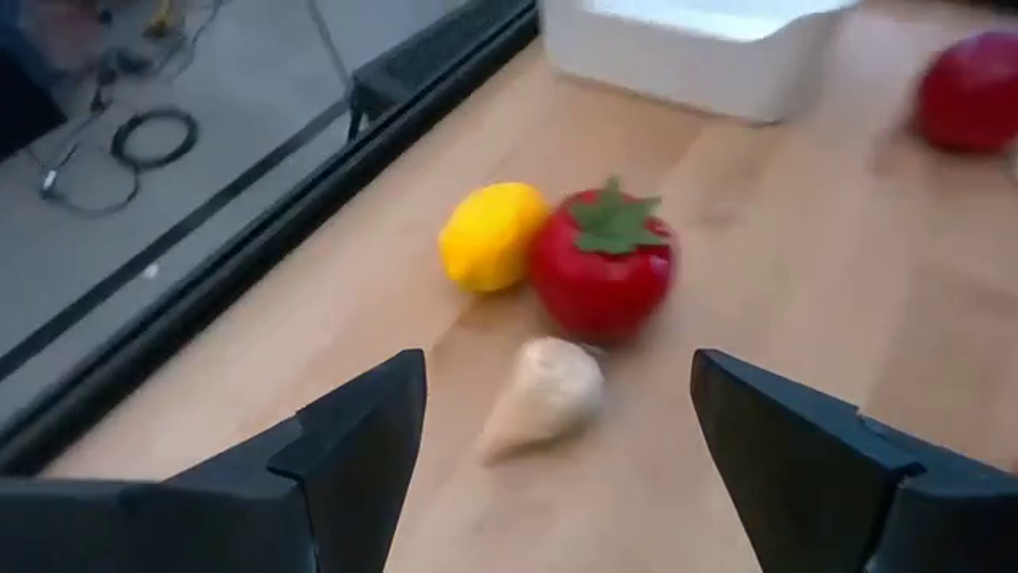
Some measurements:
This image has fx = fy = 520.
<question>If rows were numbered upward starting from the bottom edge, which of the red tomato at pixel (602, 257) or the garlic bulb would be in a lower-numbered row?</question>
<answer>the garlic bulb</answer>
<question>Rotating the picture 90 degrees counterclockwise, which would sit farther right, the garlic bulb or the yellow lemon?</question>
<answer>the garlic bulb</answer>
